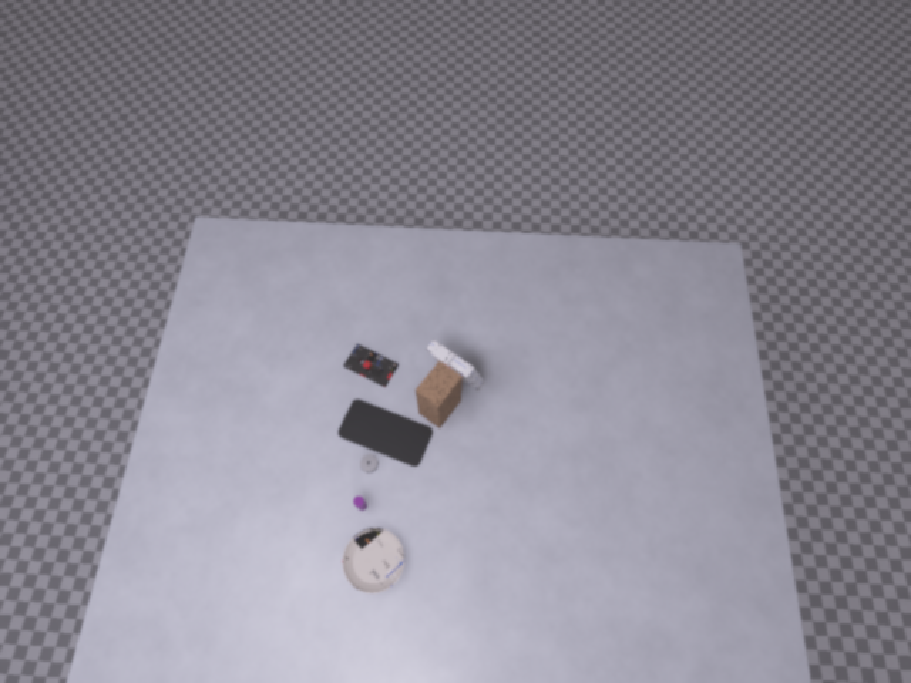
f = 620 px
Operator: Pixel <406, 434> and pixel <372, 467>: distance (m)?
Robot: 0.083
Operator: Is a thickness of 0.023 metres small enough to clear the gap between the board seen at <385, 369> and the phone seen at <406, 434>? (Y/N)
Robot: Y
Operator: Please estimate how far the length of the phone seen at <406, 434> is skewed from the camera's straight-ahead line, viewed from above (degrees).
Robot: 69
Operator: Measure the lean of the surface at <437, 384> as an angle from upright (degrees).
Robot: 90
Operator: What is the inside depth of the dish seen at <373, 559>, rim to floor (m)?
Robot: 0.012
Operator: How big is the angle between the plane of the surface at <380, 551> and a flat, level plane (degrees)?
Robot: 0
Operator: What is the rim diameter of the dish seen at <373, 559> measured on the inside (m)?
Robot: 0.099
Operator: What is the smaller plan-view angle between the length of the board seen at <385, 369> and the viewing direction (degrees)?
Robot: 63
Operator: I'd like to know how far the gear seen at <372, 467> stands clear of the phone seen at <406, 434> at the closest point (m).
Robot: 0.008
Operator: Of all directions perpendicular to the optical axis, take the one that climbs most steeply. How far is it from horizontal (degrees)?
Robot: 24
